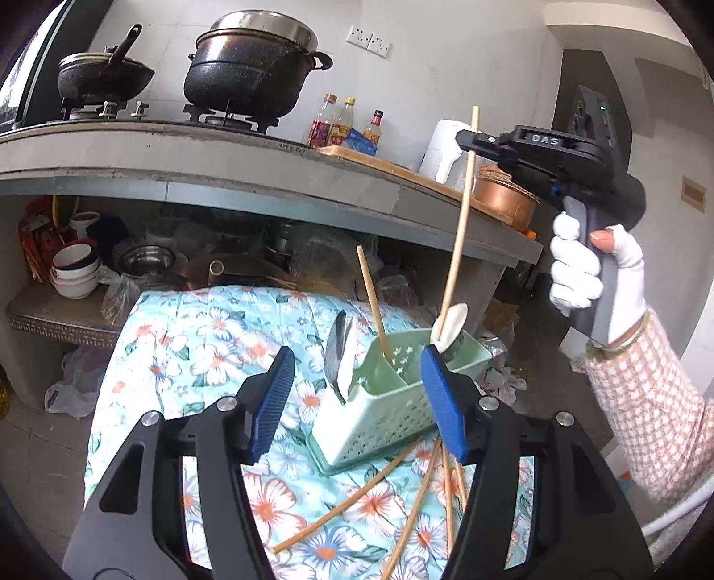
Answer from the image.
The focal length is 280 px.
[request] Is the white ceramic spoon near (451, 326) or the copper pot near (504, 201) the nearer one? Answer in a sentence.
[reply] Weighing the white ceramic spoon near (451, 326) against the copper pot near (504, 201) for camera distance, the nearer is the white ceramic spoon.
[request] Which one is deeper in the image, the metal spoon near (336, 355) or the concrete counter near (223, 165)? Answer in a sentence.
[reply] Comparing how far the concrete counter near (223, 165) and the metal spoon near (336, 355) are from the camera, the farther is the concrete counter.
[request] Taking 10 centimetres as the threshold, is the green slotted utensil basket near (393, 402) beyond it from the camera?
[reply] yes
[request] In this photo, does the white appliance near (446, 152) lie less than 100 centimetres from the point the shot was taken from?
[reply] yes
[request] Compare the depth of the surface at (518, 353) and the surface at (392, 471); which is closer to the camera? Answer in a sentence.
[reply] Of the surface at (518, 353) and the surface at (392, 471), nearest the camera position is the surface at (392, 471).
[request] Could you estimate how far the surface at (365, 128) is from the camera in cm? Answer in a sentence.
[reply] From where the picture was taken, the surface at (365, 128) is about 90.3 centimetres away.
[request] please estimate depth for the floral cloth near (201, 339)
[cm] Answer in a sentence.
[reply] The camera is separated from the floral cloth near (201, 339) by 32.5 centimetres.
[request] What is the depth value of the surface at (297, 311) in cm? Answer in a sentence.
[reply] The range from the camera to the surface at (297, 311) is 44.9 centimetres.
